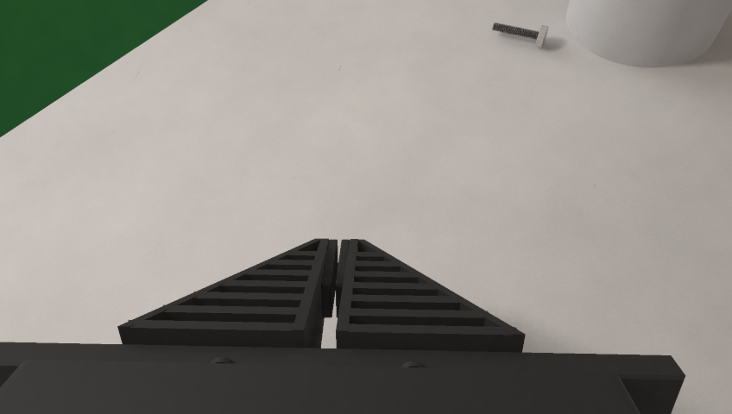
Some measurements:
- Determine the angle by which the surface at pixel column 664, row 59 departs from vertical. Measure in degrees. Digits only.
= 0
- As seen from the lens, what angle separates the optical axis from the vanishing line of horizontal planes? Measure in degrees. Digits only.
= 56
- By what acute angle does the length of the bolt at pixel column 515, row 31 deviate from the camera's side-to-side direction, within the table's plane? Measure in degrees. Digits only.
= 27
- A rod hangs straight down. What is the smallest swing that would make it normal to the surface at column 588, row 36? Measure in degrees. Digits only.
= 90
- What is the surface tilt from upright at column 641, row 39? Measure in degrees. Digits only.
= 0
